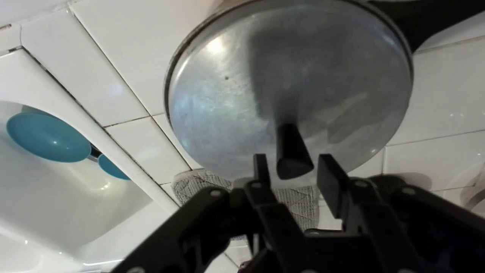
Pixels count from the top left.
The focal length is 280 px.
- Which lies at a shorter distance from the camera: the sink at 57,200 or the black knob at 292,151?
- The black knob
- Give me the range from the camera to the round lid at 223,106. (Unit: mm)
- 184 millimeters
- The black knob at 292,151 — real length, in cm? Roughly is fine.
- 4 centimeters
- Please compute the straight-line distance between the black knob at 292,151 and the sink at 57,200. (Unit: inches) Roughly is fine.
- 26 inches
